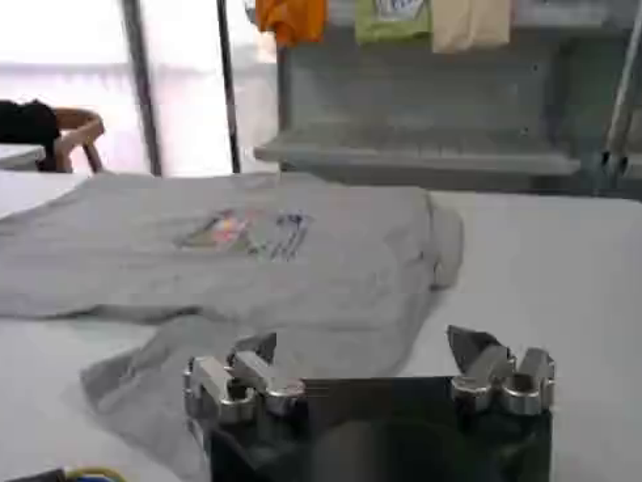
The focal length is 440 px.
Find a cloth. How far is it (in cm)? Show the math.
Position in the image: (471, 22)
Edges: (433, 26), (510, 26)
Size in the image = 510 − 433 = 77 px
Real size ≈ 18.6 cm
Distance = focal length × real size ÷ size in the image = 440 × 18.6 ÷ 77 = 106.3 cm
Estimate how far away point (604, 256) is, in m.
0.481
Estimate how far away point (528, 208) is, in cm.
62.2
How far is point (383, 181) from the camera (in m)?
1.581
